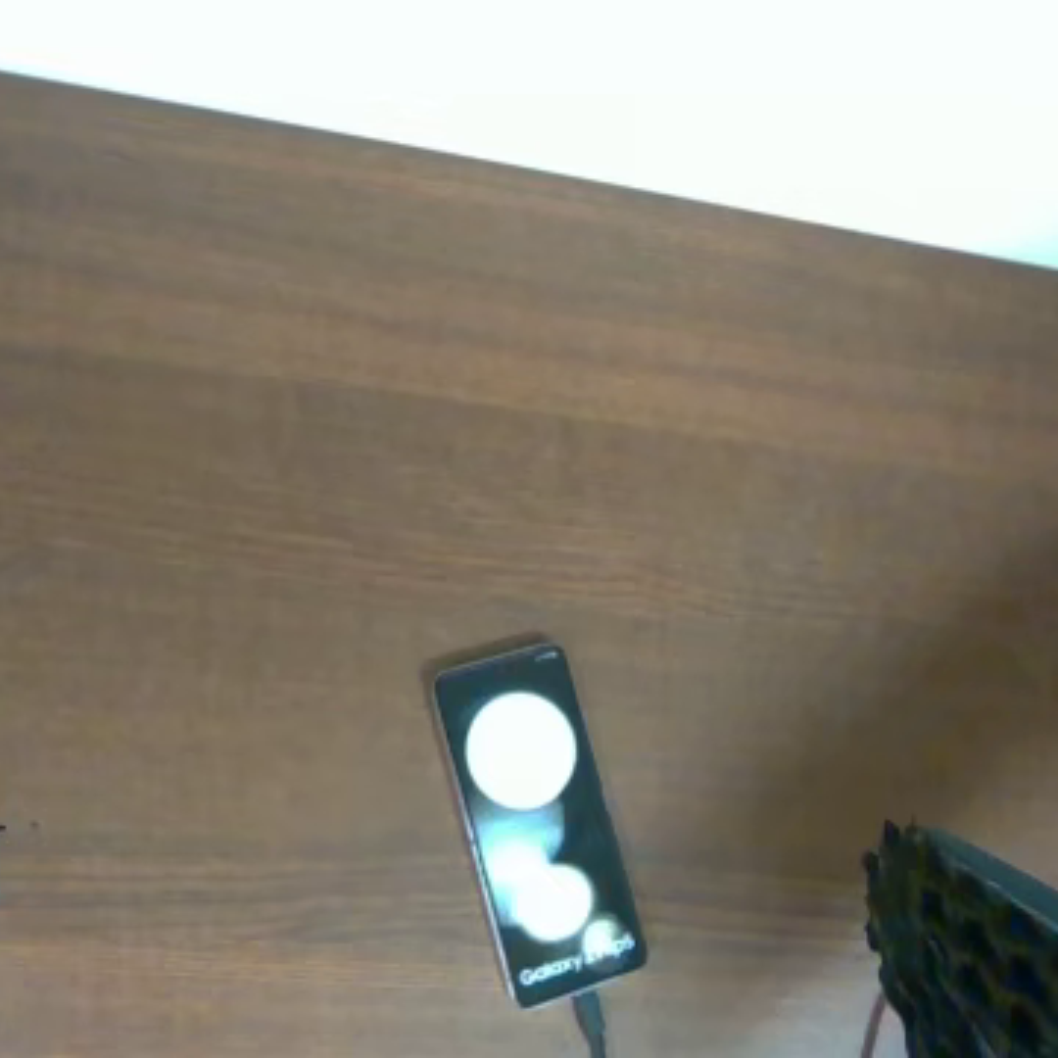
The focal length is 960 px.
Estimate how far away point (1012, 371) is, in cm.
59.3
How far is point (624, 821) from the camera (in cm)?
48.5
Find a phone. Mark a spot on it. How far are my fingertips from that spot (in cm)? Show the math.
Where the fingertips would meet: at (439, 868), depth ≈ 9.5 cm
Phone: at (521, 762), depth ≈ 47.4 cm
Forward = object depth − fingertip depth = 47.4 − 9.5 = 37.9 cm
Right of the fingertips ≈ 3.7 cm
Down from the fingertips ≈ 8.1 cm
Distance = √(forward² + right² + down²) = √(37.9² + 3.7² + 8.1²) = 38.9 cm
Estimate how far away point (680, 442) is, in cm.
53.5
